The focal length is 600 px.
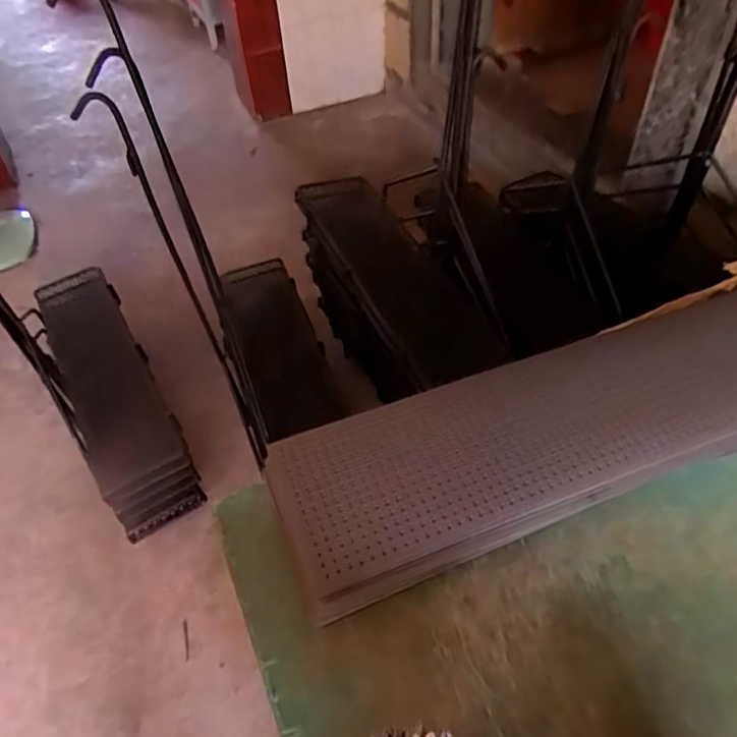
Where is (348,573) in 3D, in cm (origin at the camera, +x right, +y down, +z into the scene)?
(-1.4, 14.5, 42.8)

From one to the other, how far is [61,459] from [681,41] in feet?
4.84

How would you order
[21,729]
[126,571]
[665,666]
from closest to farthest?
[665,666]
[21,729]
[126,571]

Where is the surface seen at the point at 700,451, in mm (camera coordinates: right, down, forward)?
(267, 67, 486)

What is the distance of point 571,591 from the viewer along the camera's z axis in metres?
0.44

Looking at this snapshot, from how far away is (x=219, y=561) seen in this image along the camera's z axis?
106.9cm

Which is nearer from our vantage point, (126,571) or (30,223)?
(126,571)

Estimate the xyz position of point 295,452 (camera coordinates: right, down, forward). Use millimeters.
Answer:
(-62, 71, 512)

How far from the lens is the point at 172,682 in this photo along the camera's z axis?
0.97 m

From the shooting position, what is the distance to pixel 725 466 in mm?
510

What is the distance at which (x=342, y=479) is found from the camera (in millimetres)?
479

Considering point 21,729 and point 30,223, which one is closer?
point 21,729

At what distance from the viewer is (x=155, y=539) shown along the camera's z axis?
108.4 cm

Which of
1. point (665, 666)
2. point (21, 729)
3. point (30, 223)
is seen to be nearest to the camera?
point (665, 666)

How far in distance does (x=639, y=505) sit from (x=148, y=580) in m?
0.88

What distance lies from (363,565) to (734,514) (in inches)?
11.79

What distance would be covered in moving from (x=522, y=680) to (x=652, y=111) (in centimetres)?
126.1

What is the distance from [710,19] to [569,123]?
56.2 centimetres

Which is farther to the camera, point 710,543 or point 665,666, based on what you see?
point 710,543

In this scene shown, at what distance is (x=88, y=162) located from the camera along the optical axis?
192.2 cm

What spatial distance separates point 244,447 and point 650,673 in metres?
1.02

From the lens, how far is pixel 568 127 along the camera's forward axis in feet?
5.38

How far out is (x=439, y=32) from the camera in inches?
91.27
